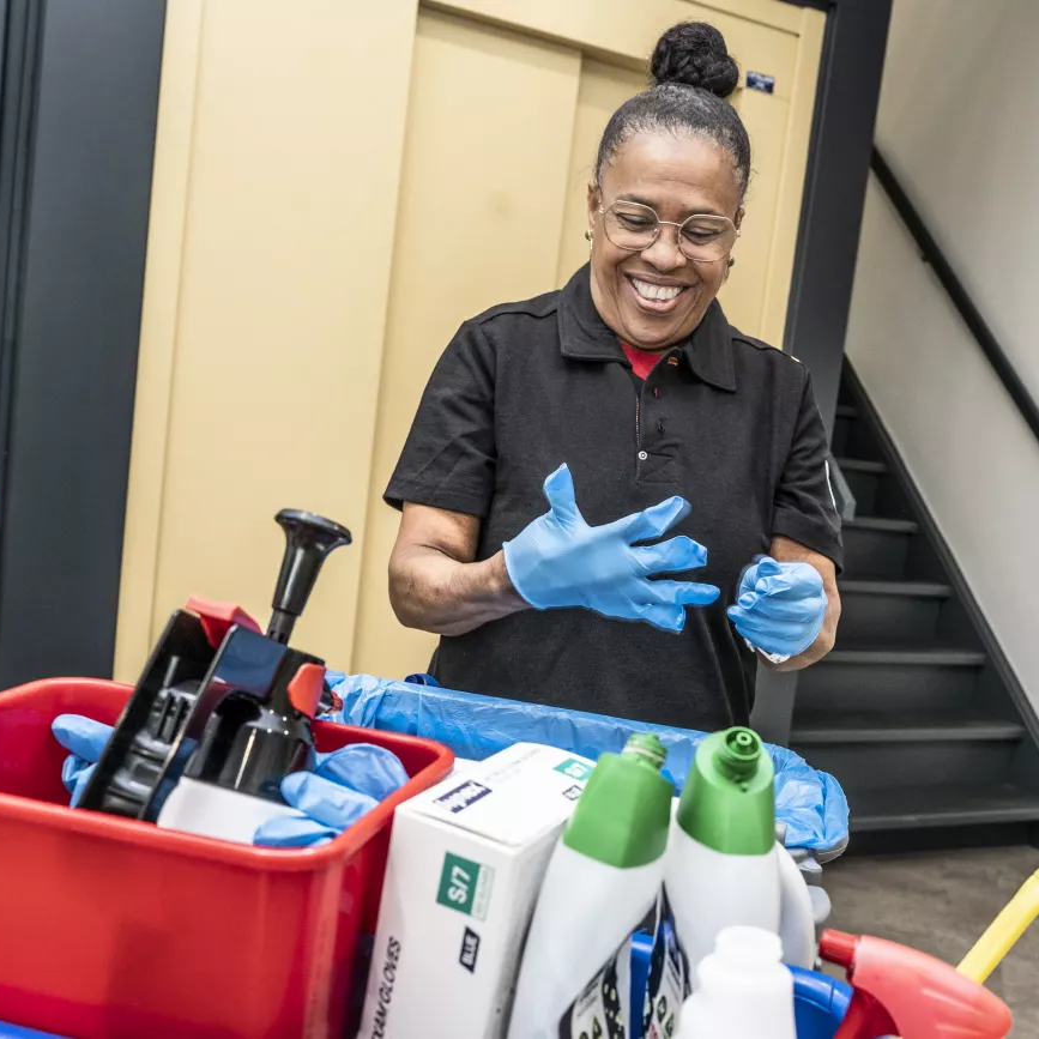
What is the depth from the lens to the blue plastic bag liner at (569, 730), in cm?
76.3
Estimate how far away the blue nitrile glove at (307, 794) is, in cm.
55.8
